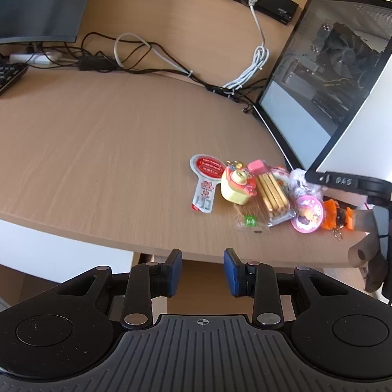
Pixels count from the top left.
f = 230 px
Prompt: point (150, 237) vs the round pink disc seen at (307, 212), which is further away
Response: The round pink disc seen at (307, 212) is more distant.

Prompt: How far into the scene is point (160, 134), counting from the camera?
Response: 380 mm.

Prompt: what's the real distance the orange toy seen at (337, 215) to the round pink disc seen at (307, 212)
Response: Looks like 95 mm.

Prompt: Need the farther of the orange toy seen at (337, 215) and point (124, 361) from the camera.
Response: The orange toy seen at (337, 215) is further.

